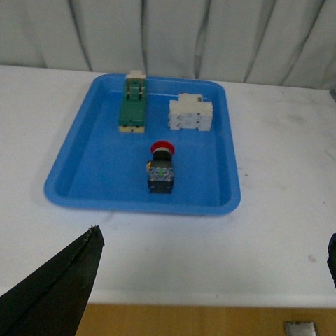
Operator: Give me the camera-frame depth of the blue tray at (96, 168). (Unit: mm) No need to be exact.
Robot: About 441mm
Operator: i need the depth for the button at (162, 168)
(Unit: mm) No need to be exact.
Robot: About 401mm
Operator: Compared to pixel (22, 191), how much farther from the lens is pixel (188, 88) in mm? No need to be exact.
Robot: About 172mm
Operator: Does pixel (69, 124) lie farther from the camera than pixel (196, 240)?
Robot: Yes
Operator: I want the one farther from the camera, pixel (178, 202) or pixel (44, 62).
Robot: Pixel (44, 62)
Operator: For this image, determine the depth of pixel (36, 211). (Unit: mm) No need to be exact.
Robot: About 387mm
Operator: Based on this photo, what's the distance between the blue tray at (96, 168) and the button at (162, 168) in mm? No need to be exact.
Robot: About 110mm
